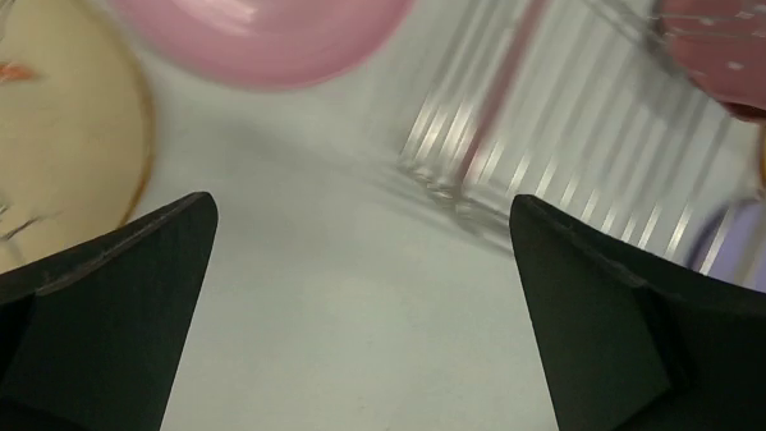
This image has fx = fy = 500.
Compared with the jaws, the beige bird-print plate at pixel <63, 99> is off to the left.
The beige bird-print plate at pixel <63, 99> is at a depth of 9.6 inches.
